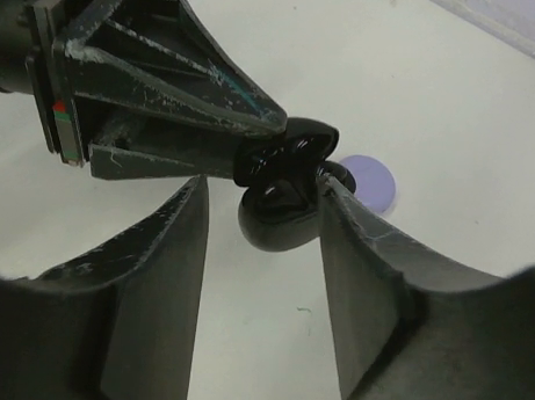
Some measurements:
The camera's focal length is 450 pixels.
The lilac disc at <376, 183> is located 0.200 meters from the end effector's fingertips.
